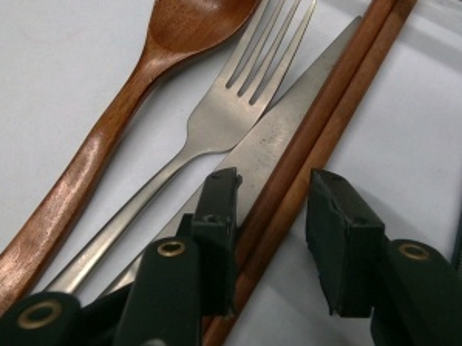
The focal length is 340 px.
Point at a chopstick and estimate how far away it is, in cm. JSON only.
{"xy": [277, 207], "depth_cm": 11.2}
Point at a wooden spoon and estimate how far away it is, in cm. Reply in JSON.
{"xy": [201, 11], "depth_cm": 12.7}
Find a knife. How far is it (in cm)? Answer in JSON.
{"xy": [257, 153], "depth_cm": 11.9}
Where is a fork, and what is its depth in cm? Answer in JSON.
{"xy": [231, 107], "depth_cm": 12.5}
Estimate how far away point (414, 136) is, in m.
0.12
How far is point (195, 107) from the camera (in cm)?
12.9
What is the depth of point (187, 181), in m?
0.12
